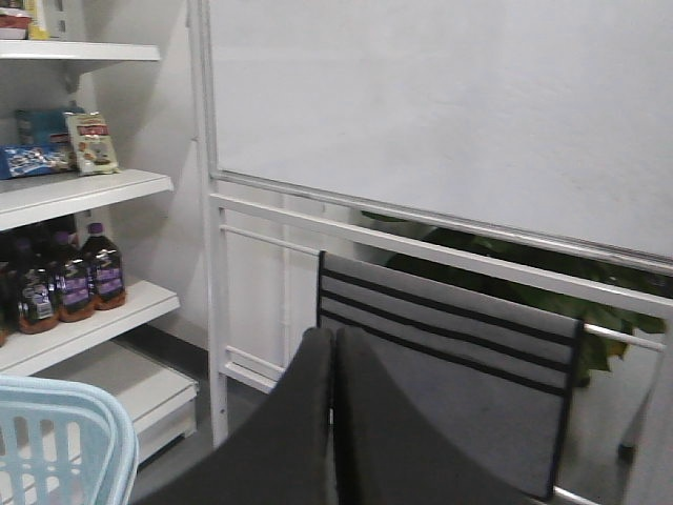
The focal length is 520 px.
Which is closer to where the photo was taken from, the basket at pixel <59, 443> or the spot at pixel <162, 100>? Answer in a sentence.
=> The basket at pixel <59, 443> sits closer.
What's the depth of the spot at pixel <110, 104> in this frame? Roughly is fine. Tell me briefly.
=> 158 cm or so.
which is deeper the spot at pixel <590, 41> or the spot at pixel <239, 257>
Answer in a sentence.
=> The spot at pixel <239, 257> is more distant.
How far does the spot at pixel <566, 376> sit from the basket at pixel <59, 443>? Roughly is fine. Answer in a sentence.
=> That's roughly 58 cm.
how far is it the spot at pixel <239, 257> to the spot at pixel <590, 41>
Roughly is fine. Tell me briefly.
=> 108 cm or so.
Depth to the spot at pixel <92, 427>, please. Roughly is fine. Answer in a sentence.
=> It's roughly 33 cm from the lens.
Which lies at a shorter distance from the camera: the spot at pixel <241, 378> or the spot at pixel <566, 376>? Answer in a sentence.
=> The spot at pixel <566, 376> is closest.
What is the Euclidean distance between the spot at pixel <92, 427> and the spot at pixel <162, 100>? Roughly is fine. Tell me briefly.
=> About 127 cm, straight-line.
